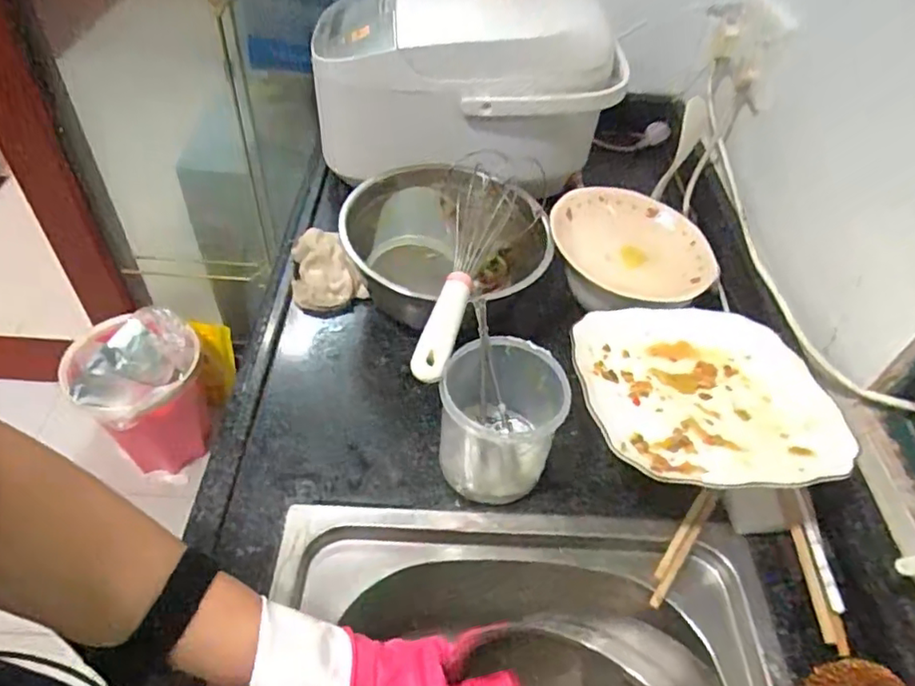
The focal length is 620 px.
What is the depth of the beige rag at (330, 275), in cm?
67.6
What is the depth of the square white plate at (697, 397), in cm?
50.4
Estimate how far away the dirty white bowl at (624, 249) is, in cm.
64.6
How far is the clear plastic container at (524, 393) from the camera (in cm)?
51.1
